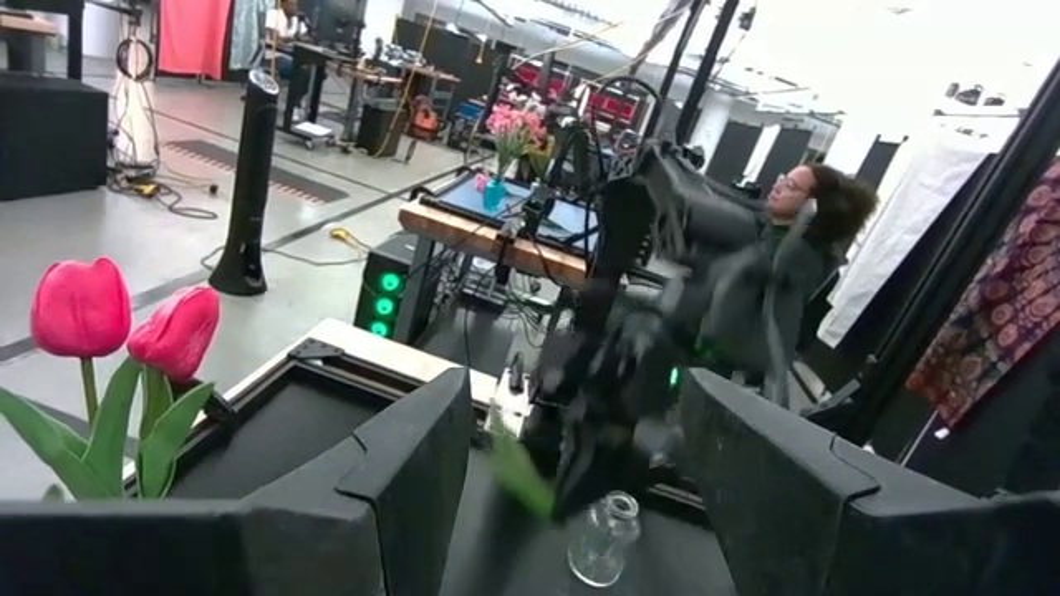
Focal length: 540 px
1. Can you tell me which is farther away, the cloth located at (1006, 313) or the leaf located at (105, 456)?
a. the cloth b. the leaf
a. the cloth
2. The leaf located at (105, 456) to the cloth located at (1006, 313), how far?
a. 317 cm b. 560 cm
a. 317 cm
3. What's the spatial distance between the red tulip located at (171, 340) and the green tulip stem located at (86, 361)?
a. 13 cm b. 5 cm c. 8 cm
b. 5 cm
